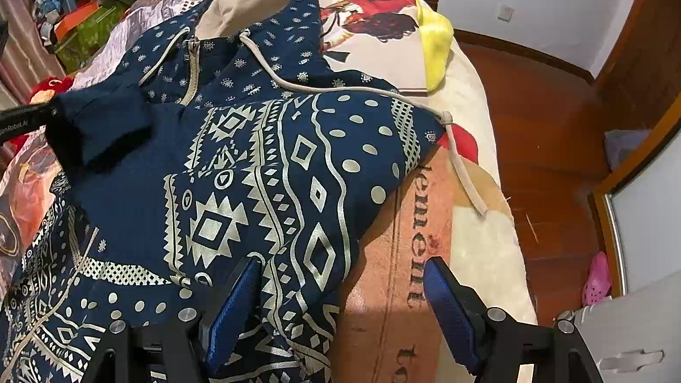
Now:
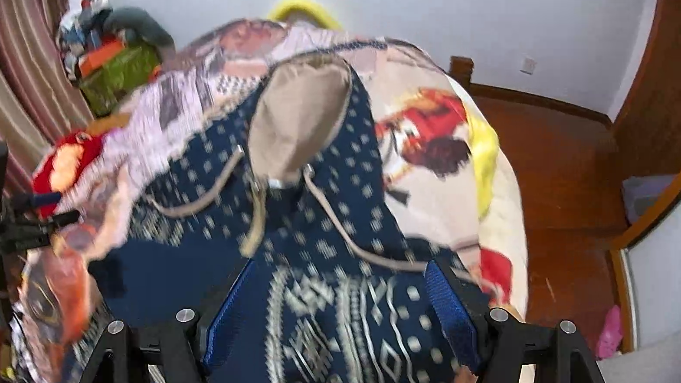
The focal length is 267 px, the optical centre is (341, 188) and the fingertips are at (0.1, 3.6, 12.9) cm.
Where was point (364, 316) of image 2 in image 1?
[281, 120]
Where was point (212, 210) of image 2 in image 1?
[154, 82]
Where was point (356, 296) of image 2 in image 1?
[277, 109]
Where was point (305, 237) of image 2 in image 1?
[233, 81]
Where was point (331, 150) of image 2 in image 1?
[270, 20]
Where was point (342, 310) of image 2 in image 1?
[260, 121]
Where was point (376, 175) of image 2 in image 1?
[312, 33]
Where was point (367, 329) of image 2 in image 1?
[280, 128]
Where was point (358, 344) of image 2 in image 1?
[267, 141]
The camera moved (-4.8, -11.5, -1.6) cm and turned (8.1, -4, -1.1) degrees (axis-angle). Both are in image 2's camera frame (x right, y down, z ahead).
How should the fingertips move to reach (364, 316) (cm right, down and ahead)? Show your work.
Match in image 1: (281, 120)
Lens distortion: too large to triangulate
Depth by eye ~ 18.1 cm
Right of the camera ~ 1.7 cm
Down from the camera ~ 9.4 cm
Offset = (right, down, depth) - fingertips = (1.7, 9.4, 18.1) - (0.1, 3.6, 12.9) = (1.6, 5.8, 5.2) cm
Is that point where the fingertips would close? no
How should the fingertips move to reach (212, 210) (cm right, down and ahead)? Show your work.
Match in image 1: (154, 82)
Lens distortion: too large to triangulate
Depth by eye ~ 27.7 cm
Right of the camera ~ -14.6 cm
Down from the camera ~ 2.4 cm
Offset = (right, down, depth) - fingertips = (-14.6, 2.4, 27.7) - (0.1, 3.6, 12.9) = (-14.7, -1.2, 14.8) cm
Is that point where the fingertips would close? no
